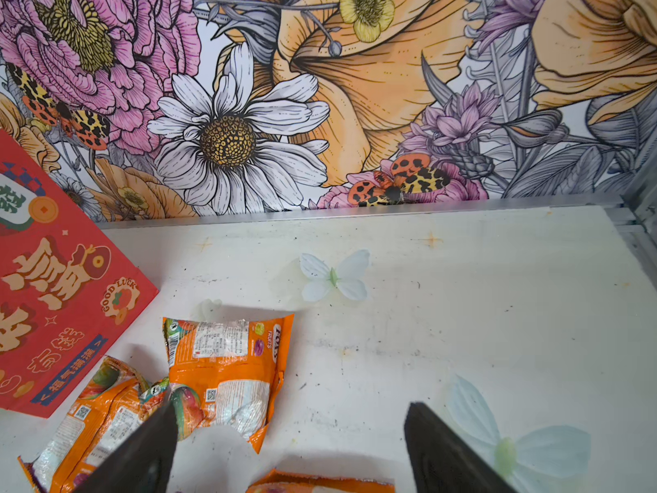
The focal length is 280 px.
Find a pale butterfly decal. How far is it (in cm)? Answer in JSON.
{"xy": [546, 456], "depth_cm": 23.0}
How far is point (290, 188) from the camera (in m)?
0.490
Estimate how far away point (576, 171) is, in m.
0.374
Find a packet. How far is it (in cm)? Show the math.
Pixel: (226, 360)
Opposite edges: (170, 386), (282, 383)
Size in pixels = √((282 - 170)² + (386 - 383)²) = 112 px
True size ≈ 11.7 cm
Distance from the camera = focal length × true size / size in pixels = 280 × 11.7 / 112 = 29.2 cm
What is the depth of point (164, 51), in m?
0.364
